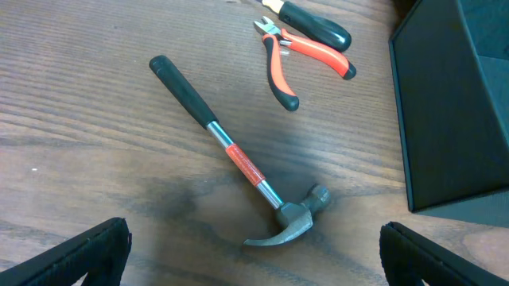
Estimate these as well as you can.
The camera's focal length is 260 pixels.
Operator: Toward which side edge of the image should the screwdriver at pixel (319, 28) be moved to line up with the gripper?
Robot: left
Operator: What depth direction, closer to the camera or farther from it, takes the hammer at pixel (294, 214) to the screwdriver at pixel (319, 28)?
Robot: farther
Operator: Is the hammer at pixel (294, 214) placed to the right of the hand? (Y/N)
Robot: Y
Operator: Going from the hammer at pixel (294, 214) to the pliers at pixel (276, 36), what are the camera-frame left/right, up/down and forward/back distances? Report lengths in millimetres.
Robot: left by 6, up by 147 and forward by 77
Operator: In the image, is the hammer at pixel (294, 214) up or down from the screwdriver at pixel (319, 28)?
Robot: down
